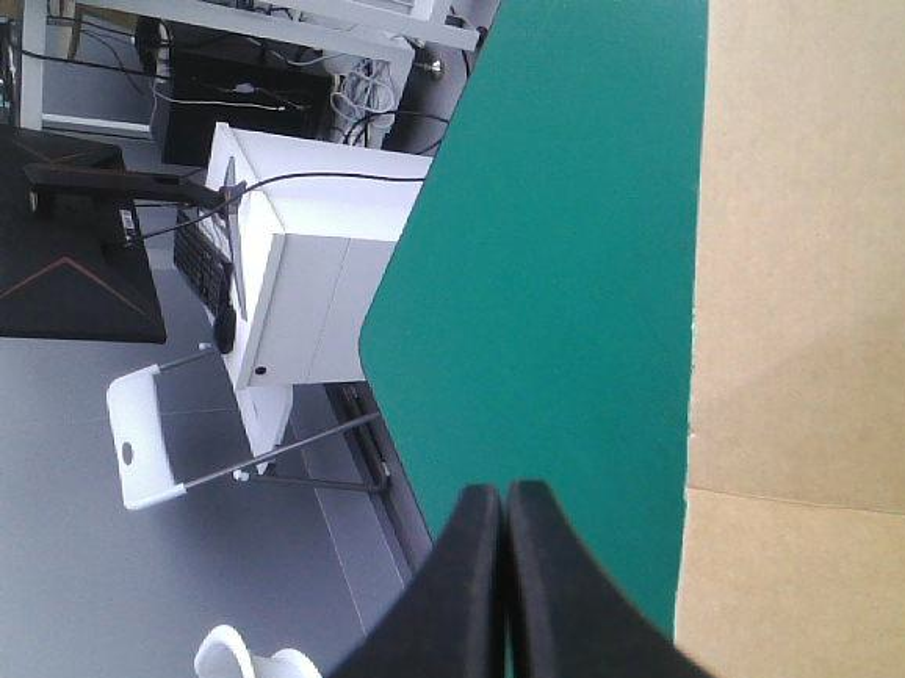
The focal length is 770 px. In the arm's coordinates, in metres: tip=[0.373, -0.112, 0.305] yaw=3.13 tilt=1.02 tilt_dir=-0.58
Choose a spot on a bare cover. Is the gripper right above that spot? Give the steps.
Bare cover: at (847, 251)
Where the gripper would land: right of the image
Offset right in the image ≈ -0.058 m
Offset up in the image ≈ 0.081 m
Image right, in the arm's axes = (cos(yaw), sin(yaw)) = (cos(3.13), sin(3.13)) = (-1.000, 0.012)
Image up, in the arm's axes = (-sin(yaw), cos(yaw)) = (-0.012, -1.000)
Move = offset right × image right + offset up × image up = -0.058 × (-1.000, 0.012) + 0.081 × (-0.012, -1.000) = (0.057, -0.082) m
Target = tip + move = (0.373, -0.112) + (0.057, -0.082) = (0.430, -0.194) m
Distance to move = √(0.057² + (-0.082)²) = 0.100 m
Lined up (within 0.02 m)? 0.100 ≥ 0.02, so no
